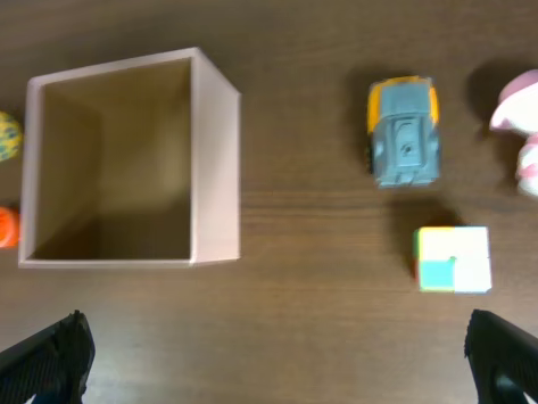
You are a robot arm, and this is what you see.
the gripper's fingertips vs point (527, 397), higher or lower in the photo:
Higher
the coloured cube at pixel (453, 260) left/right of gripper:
Right
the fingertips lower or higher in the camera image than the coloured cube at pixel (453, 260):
Lower
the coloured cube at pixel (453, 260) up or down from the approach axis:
Down
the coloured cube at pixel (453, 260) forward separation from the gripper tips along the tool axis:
17.6 cm
